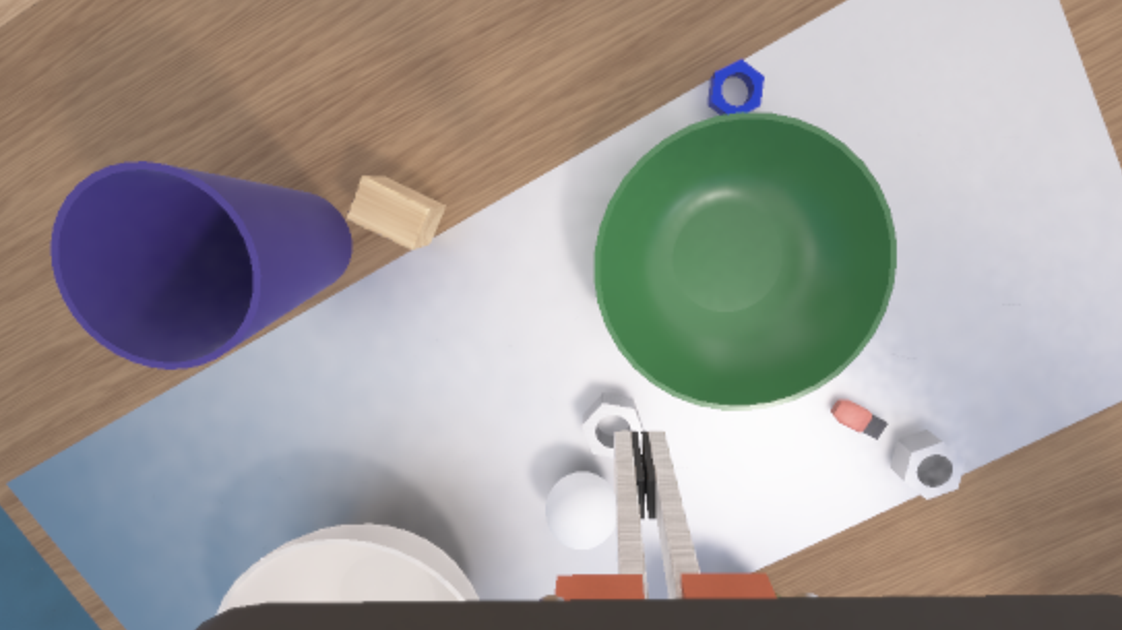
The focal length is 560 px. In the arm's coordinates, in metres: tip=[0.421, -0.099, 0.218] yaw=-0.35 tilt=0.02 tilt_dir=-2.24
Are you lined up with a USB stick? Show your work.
USB stick: at (858, 418)
Spot straight below the gripper: (626, 334)
Offset right in the picture ≈ 0.137 m
Offset up in the picture ≈ -0.060 m
Picture right, in the arm's axes = (cos(yaw), sin(yaw)) = (cos(-0.35), sin(-0.35)) = (0.939, -0.343)
Picture up, in the arm's axes = (-sin(yaw), cos(yaw)) = (0.343, 0.939)
Move = offset right * picture right + offset up * picture up = 0.137 * (0.939, -0.343) + (-0.060) * (0.343, 0.939) = (0.108, -0.103) m
New position = tip + move = (0.421, -0.099) + (0.108, -0.103) = (0.529, -0.202) m
Length of the move = sqrt(0.108^2 + (-0.103)^2) = 0.149 m
Lined up (within 0.02 m)? 0.149 >= 0.02, so no
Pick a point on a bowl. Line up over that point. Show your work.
Bowl: at (744, 261)
Spot straight below the gripper: (626, 334)
Offset right in the picture ≈ 0.069 m
Offset up in the picture ≈ 0.034 m
Picture right, in the arm's axes = (cos(yaw), sin(yaw)) = (cos(-0.35), sin(-0.35)) = (0.939, -0.343)
Picture up, in the arm's axes = (-sin(yaw), cos(yaw)) = (0.343, 0.939)
Move = offset right * picture right + offset up * picture up = 0.069 * (0.939, -0.343) + 0.034 * (0.343, 0.939) = (0.076, 0.008) m
New position = tip + move = (0.421, -0.099) + (0.076, 0.008) = (0.497, -0.091) m
Length of the move = sqrt(0.076^2 + 0.008^2) = 0.076 m
Lined up to begin with (within 0.02 m)? 0.076 >= 0.02, so no
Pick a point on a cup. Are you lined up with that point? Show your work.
Cup: at (189, 259)
Spot straight below the gripper: (626, 334)
Offset right in the picture ≈ -0.215 m
Offset up in the picture ≈ 0.045 m
Picture right, in the arm's axes = (cos(yaw), sin(yaw)) = (cos(-0.35), sin(-0.35)) = (0.939, -0.343)
Picture up, in the arm's axes = (-sin(yaw), cos(yaw)) = (0.343, 0.939)
Move = offset right * picture right + offset up * picture up = -0.215 * (0.939, -0.343) + 0.045 * (0.343, 0.939) = (-0.186, 0.116) m
New position = tip + move = (0.421, -0.099) + (-0.186, 0.116) = (0.235, 0.017) m
Length of the move = sqrt((-0.186)^2 + 0.116^2) = 0.219 m
Lined up (within 0.02 m)? 0.219 >= 0.02, so no
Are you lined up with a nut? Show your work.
Nut: at (602, 407)
Spot straight below the gripper: (626, 334)
Offset right in the picture ≈ -0.014 m
Offset up in the picture ≈ -0.049 m
Picture right, in the arm's axes = (cos(yaw), sin(yaw)) = (cos(-0.35), sin(-0.35)) = (0.939, -0.343)
Picture up, in the arm's axes = (-sin(yaw), cos(yaw)) = (0.343, 0.939)
Move = offset right * picture right + offset up * picture up = -0.014 * (0.939, -0.343) + (-0.049) * (0.343, 0.939) = (-0.030, -0.041) m
New position = tip + move = (0.421, -0.099) + (-0.030, -0.041) = (0.391, -0.140) m
Length of the move = sqrt((-0.030)^2 + (-0.041)^2) = 0.051 m
Lined up (within 0.02 m)? 0.051 >= 0.02, so no
